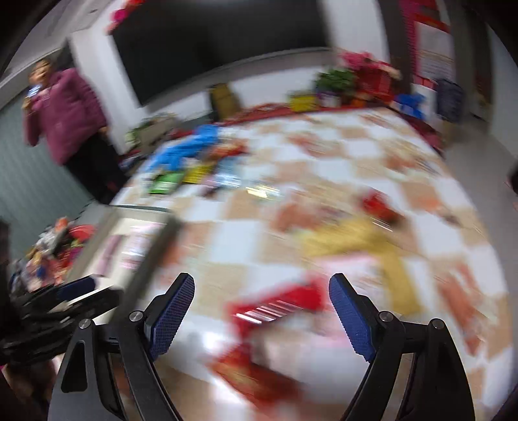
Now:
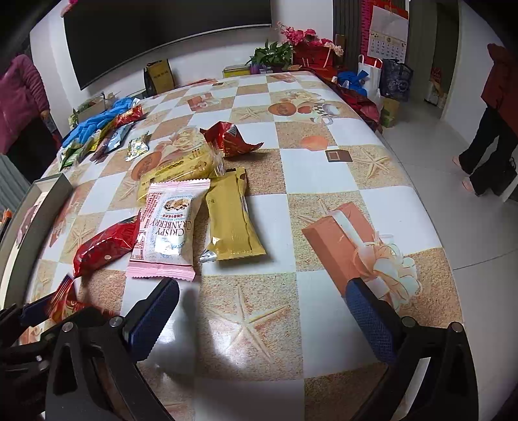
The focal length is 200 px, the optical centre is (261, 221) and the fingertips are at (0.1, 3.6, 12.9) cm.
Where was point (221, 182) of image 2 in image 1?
[387, 252]
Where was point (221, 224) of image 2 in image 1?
[397, 291]
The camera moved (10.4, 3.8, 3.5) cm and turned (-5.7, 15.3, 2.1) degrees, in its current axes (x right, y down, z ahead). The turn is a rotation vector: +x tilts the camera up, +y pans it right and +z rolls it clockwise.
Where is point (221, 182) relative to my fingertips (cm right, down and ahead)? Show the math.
Same point in image 1: (387, 252)
Lens distortion: too large to triangulate
Depth by eye ≈ 15.3 cm
Right of the camera = (x − centre x) × depth ÷ focal length = (221 − 261) × 15.3 ÷ 200 = -3.1 cm
Down from the camera = (y − centre y) × depth ÷ focal length = (182 − 221) × 15.3 ÷ 200 = -3.0 cm
From the fingertips = (right, down, depth) − fingertips = (-3.1, -3.0, 15.3) − (0.1, 3.6, 12.9) = (-3.2, -6.6, 2.4) cm
Between the fingers? no
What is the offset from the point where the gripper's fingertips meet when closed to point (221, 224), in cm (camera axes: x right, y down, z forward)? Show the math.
Same point in image 1: (397, 291)
Lens distortion: too large to triangulate
Depth by eye ≈ 12.5 cm
Right of the camera = (x − centre x) × depth ÷ focal length = (221 − 261) × 12.5 ÷ 200 = -2.5 cm
Down from the camera = (y − centre y) × depth ÷ focal length = (224 − 221) × 12.5 ÷ 200 = 0.2 cm
From the fingertips = (right, down, depth) − fingertips = (-2.5, 0.2, 12.5) − (0.1, 3.6, 12.9) = (-2.6, -3.4, -0.4) cm
Between the fingers? no
